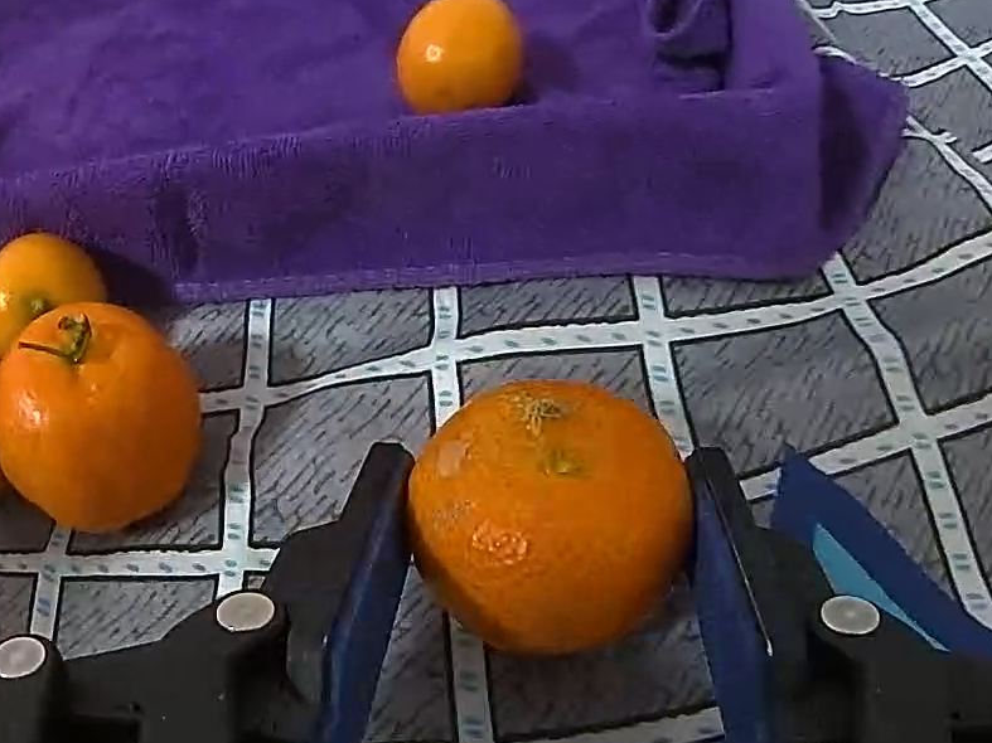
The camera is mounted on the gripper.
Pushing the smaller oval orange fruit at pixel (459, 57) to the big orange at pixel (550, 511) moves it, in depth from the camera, closer
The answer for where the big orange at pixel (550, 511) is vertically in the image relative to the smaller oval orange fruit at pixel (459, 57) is down.
